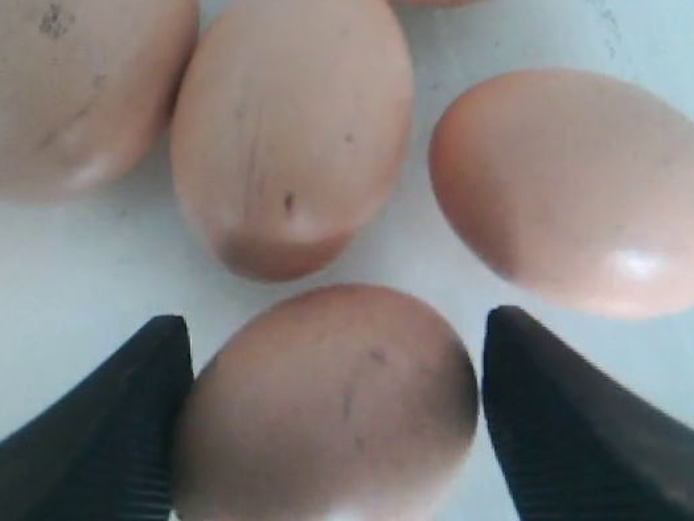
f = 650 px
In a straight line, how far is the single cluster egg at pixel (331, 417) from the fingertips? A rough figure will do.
0.03 m.

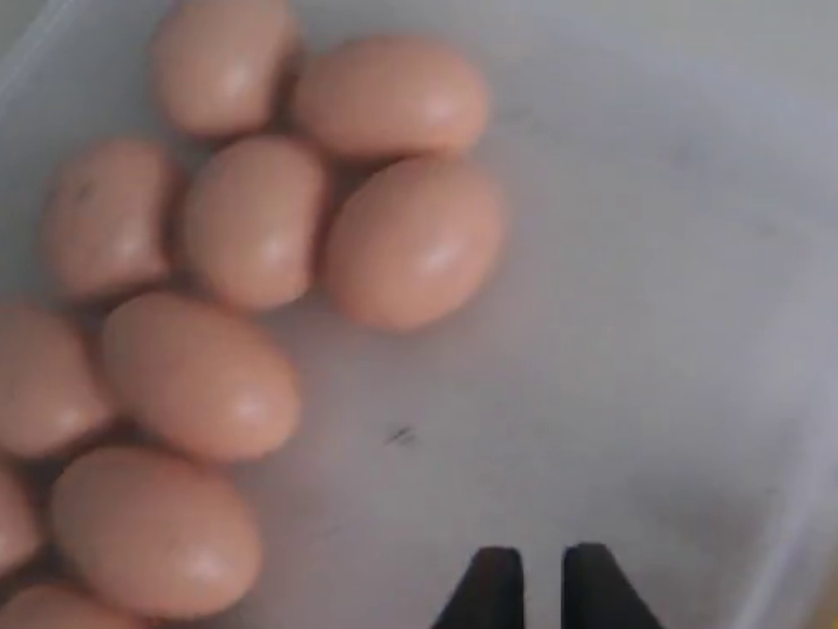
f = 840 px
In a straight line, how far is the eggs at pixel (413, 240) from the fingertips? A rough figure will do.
0.12 m.

